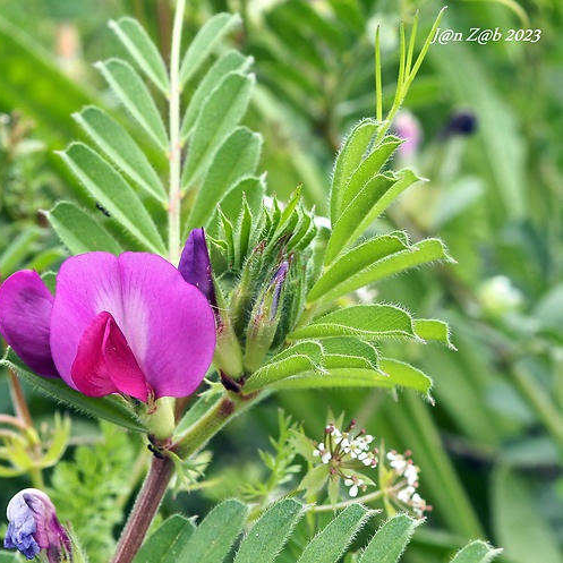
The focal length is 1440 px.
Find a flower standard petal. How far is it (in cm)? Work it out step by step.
Position in the image: (165, 324)
Edge pixels: (141, 253), (189, 393)
Apparent size = sqrt((189 - 141)^2 + (393 - 253)^2) = 148 px
Real size ≈ 1.5 cm
Depth = focal length * real size / apparent size = 1440 * 1.5 / 148 = 14.6 cm
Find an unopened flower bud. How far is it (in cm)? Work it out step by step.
Position in the image: (264, 322)
Edge pixels: (248, 372), (283, 262)
Apparent size = sqrt((283 - 248)^2 + (372 - 262)^2) = 115 px
Real size ≈ 1.2 cm
Depth = focal length * real size / apparent size = 1440 * 1.2 / 115 = 15.0 cm
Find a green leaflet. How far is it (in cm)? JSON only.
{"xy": [77, 398], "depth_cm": 15.2}
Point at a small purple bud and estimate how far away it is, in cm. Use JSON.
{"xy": [197, 264], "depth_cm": 14.8}
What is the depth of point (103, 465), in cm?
19.7
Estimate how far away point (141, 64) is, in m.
0.20
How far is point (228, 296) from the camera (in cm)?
15.4
